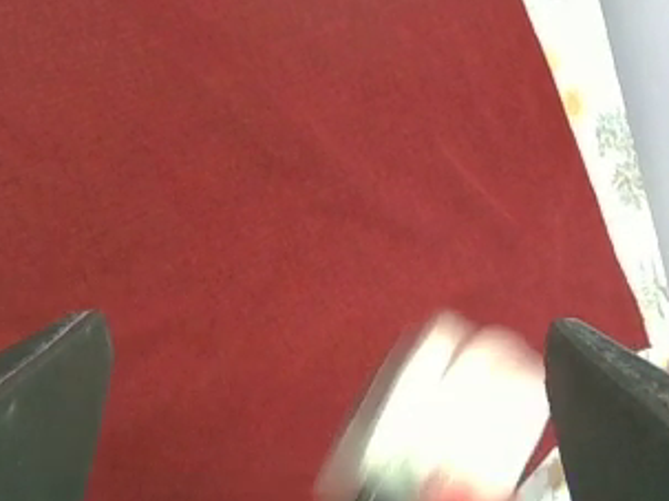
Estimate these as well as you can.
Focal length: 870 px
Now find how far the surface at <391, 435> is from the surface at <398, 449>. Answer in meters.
0.004m

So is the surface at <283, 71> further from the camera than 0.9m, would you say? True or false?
False

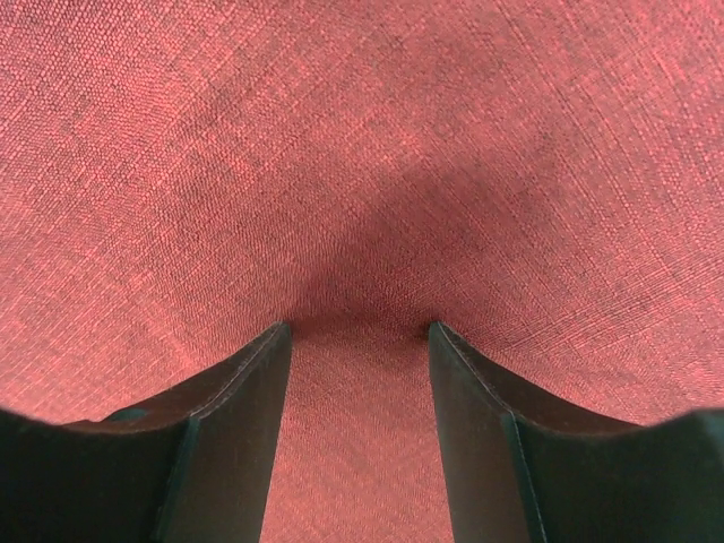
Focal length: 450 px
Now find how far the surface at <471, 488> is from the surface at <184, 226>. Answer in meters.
0.109m

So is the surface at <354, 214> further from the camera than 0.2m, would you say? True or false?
False

